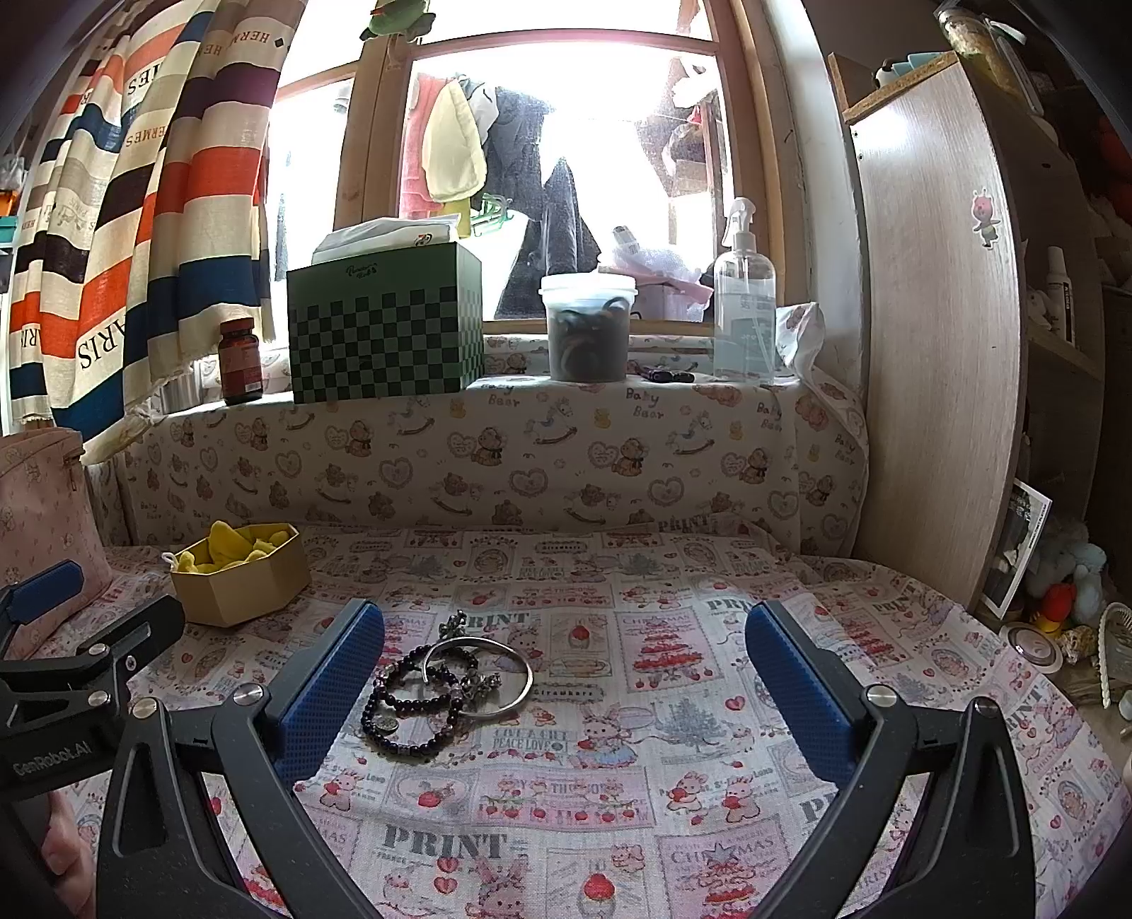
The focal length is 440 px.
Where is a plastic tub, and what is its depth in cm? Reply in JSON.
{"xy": [587, 307], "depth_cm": 38.0}
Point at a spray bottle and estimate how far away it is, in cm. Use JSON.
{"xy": [744, 349], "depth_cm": 42.3}
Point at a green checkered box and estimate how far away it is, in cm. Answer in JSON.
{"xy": [379, 324], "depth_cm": 33.6}
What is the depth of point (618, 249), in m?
0.536
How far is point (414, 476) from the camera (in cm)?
40.7
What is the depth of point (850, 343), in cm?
39.8
